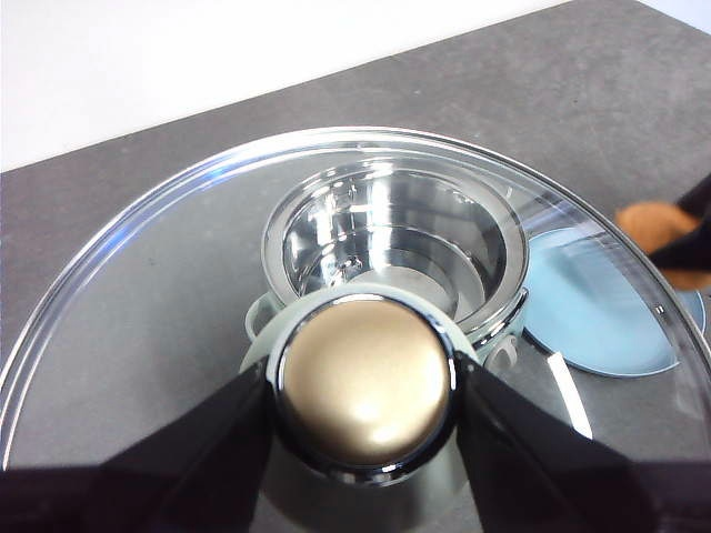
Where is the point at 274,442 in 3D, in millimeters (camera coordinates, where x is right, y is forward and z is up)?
(-21, 118, -41)

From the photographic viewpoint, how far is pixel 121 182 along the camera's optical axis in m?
0.719

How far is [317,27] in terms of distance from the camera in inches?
32.65

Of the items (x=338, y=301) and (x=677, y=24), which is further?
(x=677, y=24)

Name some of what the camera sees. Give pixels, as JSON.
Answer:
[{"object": "glass lid", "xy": [144, 301]}, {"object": "open sage-green steamer", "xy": [396, 249]}]

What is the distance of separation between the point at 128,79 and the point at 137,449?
0.783 metres

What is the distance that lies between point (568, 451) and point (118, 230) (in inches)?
5.90

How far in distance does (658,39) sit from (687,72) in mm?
121

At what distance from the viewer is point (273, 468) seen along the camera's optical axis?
0.117m

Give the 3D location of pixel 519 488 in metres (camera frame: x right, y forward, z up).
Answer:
(0.026, 0.086, -0.038)

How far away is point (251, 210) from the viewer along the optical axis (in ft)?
2.189

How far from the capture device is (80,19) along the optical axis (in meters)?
0.655

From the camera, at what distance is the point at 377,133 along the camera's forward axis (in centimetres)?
21.3

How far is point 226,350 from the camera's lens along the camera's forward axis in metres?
0.529

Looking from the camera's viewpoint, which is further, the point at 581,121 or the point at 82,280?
the point at 581,121

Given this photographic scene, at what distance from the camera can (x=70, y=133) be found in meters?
0.749

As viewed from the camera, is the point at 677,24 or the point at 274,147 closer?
the point at 274,147

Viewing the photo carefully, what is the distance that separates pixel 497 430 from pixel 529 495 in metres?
0.014
